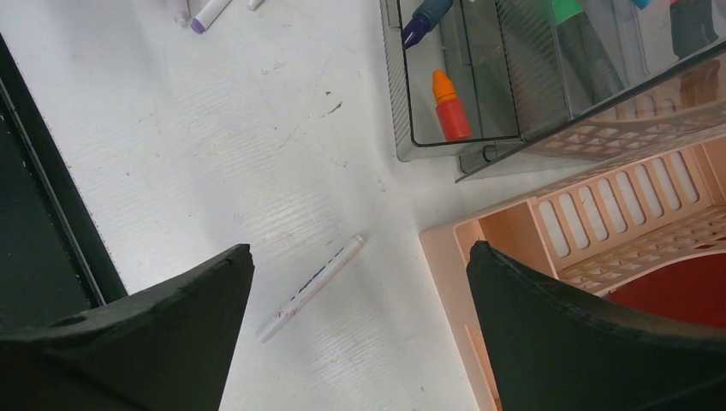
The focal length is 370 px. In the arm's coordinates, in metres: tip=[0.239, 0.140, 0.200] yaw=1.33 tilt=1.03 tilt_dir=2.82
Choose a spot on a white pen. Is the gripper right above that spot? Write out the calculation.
White pen: pixel (329, 270)
Spot straight below the gripper: (335, 258)
Error right in the picture ≈ -0.006 m
Error up in the picture ≈ -0.011 m
Picture right, in the arm's axes = (cos(yaw), sin(yaw)) = (cos(1.33), sin(1.33)) = (0.238, 0.971)
Picture up, in the arm's axes = (-sin(yaw), cos(yaw)) = (-0.971, 0.238)
Move = error right × picture right + error up × picture up = -0.006 × (0.238, 0.971) + (-0.011) × (-0.971, 0.238) = (0.009, -0.008) m
Goal = tip + move = (0.239, 0.140) + (0.009, -0.008) = (0.248, 0.132) m
Length of the move = √(0.009² + (-0.008)²) = 0.012 m
Lined up (within 0.02 m)? 0.012 < 0.02, so yes
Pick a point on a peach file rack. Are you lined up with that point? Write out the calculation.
Peach file rack: pixel (626, 218)
Spot straight below the gripper: (335, 258)
Error right in the picture ≈ 0.298 m
Error up in the picture ≈ 0.038 m
Picture right, in the arm's axes = (cos(yaw), sin(yaw)) = (cos(1.33), sin(1.33)) = (0.238, 0.971)
Picture up, in the arm's axes = (-sin(yaw), cos(yaw)) = (-0.971, 0.238)
Move = error right × picture right + error up × picture up = 0.298 × (0.238, 0.971) + 0.038 × (-0.971, 0.238) = (0.034, 0.298) m
Goal = tip + move = (0.239, 0.140) + (0.034, 0.298) = (0.273, 0.438) m
Length of the move = √(0.034² + 0.298²) = 0.300 m
Lined up (within 0.02 m)? 0.300 ≥ 0.02, so no
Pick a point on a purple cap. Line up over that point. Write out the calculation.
Purple cap: pixel (417, 27)
Spot straight below the gripper: (335, 258)
Error right in the picture ≈ 0.060 m
Error up in the picture ≈ 0.179 m
Picture right, in the arm's axes = (cos(yaw), sin(yaw)) = (cos(1.33), sin(1.33)) = (0.238, 0.971)
Picture up, in the arm's axes = (-sin(yaw), cos(yaw)) = (-0.971, 0.238)
Move = error right × picture right + error up × picture up = 0.060 × (0.238, 0.971) + 0.179 × (-0.971, 0.238) = (-0.160, 0.101) m
Goal = tip + move = (0.239, 0.140) + (-0.160, 0.101) = (0.079, 0.241) m
Length of the move = √((-0.160)² + 0.101²) = 0.189 m
Lined up before the move (within 0.02 m)? 0.189 ≥ 0.02, so no
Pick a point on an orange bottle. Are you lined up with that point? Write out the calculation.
Orange bottle: pixel (449, 107)
Spot straight below the gripper: (335, 258)
Error right in the picture ≈ 0.083 m
Error up in the picture ≈ 0.114 m
Picture right, in the arm's axes = (cos(yaw), sin(yaw)) = (cos(1.33), sin(1.33)) = (0.238, 0.971)
Picture up, in the arm's axes = (-sin(yaw), cos(yaw)) = (-0.971, 0.238)
Move = error right × picture right + error up × picture up = 0.083 × (0.238, 0.971) + 0.114 × (-0.971, 0.238) = (-0.091, 0.108) m
Goal = tip + move = (0.239, 0.140) + (-0.091, 0.108) = (0.148, 0.248) m
Length of the move = √((-0.091)² + 0.108²) = 0.141 m
Lined up (within 0.02 m)? 0.141 ≥ 0.02, so no
